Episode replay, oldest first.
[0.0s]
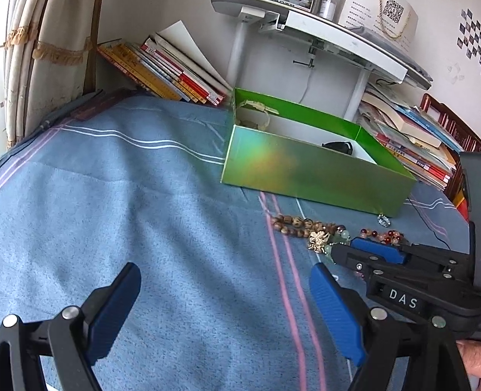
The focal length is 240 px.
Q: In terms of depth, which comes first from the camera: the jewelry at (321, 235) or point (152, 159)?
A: the jewelry at (321, 235)
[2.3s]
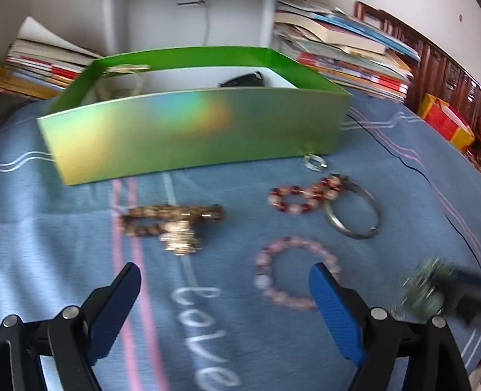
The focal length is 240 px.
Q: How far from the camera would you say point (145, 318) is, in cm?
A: 11.3 cm
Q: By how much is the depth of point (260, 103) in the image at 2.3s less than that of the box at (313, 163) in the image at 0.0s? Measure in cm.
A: 7.9 cm
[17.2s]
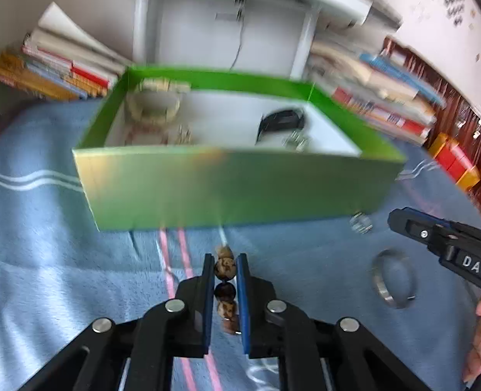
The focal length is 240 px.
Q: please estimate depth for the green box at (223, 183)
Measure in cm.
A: 15.2 cm
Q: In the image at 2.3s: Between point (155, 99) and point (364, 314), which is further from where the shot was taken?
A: point (155, 99)
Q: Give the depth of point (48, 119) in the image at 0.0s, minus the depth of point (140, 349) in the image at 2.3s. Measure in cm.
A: 18.2 cm
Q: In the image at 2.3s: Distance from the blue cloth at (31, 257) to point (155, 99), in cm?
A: 15.0 cm
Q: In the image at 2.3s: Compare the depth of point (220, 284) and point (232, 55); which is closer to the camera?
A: point (220, 284)
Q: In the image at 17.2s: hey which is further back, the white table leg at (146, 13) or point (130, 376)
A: the white table leg at (146, 13)
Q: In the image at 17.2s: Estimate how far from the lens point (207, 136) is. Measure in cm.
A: 27.6 cm
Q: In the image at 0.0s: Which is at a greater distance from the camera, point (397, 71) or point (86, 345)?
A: point (397, 71)
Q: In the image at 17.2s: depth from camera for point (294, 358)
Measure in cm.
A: 5.0 cm
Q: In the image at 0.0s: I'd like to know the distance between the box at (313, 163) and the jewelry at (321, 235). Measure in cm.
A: 8.1 cm
